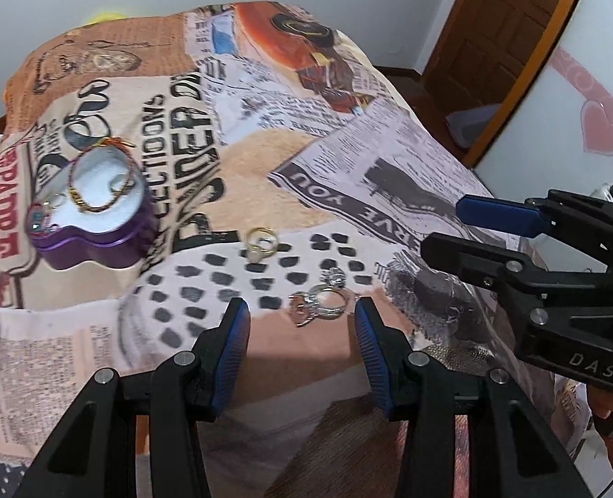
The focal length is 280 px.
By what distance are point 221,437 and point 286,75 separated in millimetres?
489

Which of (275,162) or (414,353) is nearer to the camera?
(414,353)

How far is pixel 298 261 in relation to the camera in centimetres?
15.4

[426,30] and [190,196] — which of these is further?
[426,30]

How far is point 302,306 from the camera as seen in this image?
0.448 feet

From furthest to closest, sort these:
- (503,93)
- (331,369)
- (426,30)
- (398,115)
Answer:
1. (426,30)
2. (503,93)
3. (398,115)
4. (331,369)

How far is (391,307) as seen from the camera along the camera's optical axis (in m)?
0.144

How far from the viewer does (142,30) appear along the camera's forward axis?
39.7 centimetres

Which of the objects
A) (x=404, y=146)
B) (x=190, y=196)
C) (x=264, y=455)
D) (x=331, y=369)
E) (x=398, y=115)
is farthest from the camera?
(x=398, y=115)

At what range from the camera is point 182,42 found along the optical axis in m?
0.439

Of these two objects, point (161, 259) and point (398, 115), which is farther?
point (398, 115)

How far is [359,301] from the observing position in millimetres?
117

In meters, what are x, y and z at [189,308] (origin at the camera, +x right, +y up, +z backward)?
(-0.055, -0.029, -0.123)

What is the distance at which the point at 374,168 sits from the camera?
0.267 metres

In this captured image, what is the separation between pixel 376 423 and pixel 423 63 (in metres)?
2.324

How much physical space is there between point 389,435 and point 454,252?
0.083 m

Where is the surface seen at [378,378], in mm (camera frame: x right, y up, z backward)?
(23, -41, -81)

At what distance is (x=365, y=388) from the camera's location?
11.0 cm

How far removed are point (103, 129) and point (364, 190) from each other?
24.7 centimetres

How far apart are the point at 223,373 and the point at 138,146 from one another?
22.9cm

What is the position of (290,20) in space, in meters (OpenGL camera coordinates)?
(-0.035, 0.527, -0.494)

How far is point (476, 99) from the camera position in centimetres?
142.1

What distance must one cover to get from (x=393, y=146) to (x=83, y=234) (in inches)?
12.39
